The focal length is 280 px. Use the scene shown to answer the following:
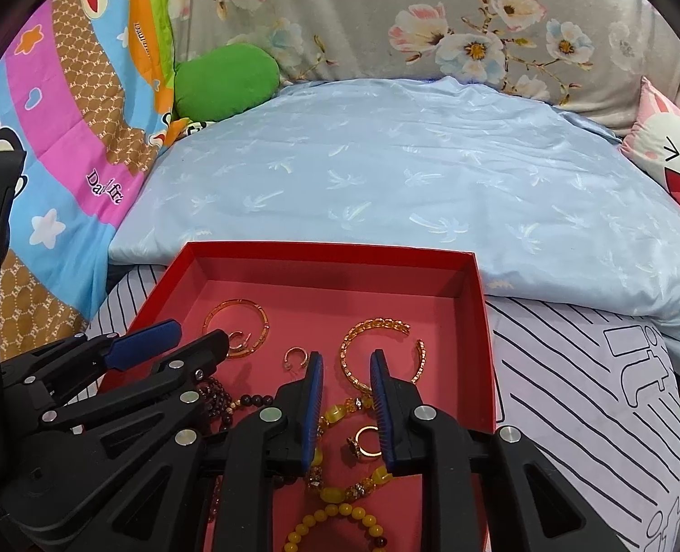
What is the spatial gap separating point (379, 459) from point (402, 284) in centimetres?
12.6

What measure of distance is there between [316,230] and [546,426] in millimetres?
233

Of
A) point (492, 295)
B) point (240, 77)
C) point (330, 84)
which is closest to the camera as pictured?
point (492, 295)

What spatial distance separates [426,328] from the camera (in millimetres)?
193

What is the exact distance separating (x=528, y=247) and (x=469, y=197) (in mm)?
82

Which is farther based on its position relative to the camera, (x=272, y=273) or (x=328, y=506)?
(x=272, y=273)

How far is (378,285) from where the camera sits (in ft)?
0.703

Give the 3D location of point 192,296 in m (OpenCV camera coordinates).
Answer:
(-0.137, 0.018, 0.235)

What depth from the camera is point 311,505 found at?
4.67 inches

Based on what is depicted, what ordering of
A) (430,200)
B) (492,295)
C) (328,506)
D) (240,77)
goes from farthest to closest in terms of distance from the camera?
(240,77) > (430,200) > (492,295) > (328,506)

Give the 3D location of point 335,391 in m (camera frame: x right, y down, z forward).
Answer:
(-0.003, 0.074, 0.170)

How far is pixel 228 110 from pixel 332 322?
2.453 ft

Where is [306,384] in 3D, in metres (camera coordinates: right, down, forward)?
(-0.012, 0.039, 0.095)

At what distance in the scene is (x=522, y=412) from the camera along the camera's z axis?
13.7 cm

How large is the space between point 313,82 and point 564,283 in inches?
35.87

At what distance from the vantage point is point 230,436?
7.1cm

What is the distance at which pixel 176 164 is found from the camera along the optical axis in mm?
427

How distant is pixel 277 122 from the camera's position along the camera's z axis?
0.507 m

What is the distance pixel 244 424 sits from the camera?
0.232ft

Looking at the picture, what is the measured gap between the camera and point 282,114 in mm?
552

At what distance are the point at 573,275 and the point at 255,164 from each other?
38.8cm

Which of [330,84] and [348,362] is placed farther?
[330,84]

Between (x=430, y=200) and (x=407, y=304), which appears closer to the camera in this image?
(x=407, y=304)
